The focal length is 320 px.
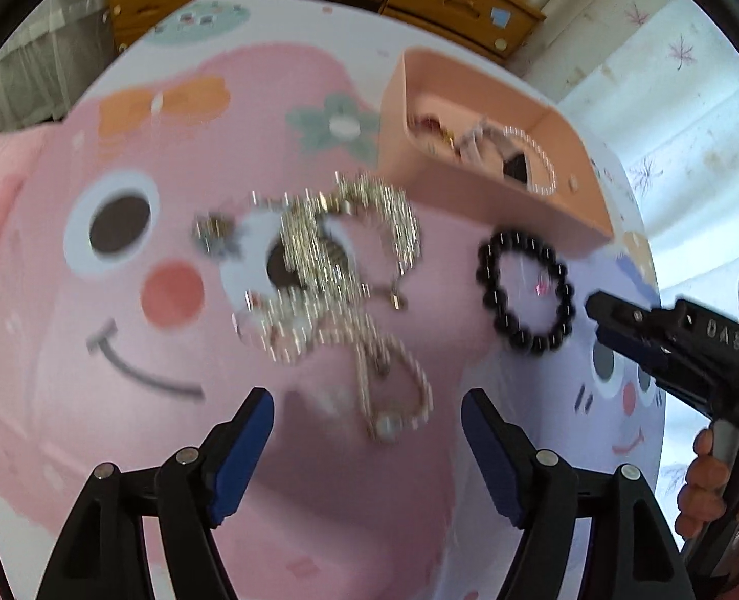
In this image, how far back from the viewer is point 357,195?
0.526 feet

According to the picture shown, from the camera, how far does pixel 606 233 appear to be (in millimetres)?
175

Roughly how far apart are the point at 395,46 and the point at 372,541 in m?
0.401

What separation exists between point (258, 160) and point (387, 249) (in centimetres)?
9.2

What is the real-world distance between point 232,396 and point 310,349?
4.2 cm

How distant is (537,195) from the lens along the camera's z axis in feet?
0.519

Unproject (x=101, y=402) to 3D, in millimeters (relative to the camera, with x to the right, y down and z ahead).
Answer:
(-129, 48, 104)

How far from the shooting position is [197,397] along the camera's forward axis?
12.2 cm

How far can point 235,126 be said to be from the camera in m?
0.165

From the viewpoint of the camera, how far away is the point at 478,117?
236mm

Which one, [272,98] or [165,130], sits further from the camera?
[272,98]

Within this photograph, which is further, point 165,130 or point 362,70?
point 362,70

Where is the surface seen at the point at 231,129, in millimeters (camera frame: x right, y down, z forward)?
(-86, -109, 163)

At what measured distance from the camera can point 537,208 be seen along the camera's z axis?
0.553 feet

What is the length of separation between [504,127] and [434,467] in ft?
0.930

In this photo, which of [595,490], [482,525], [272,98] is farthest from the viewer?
[272,98]

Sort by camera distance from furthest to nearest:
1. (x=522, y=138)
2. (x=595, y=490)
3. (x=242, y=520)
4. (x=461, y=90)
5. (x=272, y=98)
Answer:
(x=522, y=138), (x=461, y=90), (x=272, y=98), (x=242, y=520), (x=595, y=490)

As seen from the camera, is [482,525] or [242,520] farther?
[482,525]

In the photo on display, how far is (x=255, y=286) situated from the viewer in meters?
0.144

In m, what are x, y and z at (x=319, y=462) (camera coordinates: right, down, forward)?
(-0.023, 0.075, 0.131)

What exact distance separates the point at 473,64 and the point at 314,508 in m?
0.436

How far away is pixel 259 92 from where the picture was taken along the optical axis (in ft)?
0.582

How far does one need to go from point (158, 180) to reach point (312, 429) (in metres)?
0.160
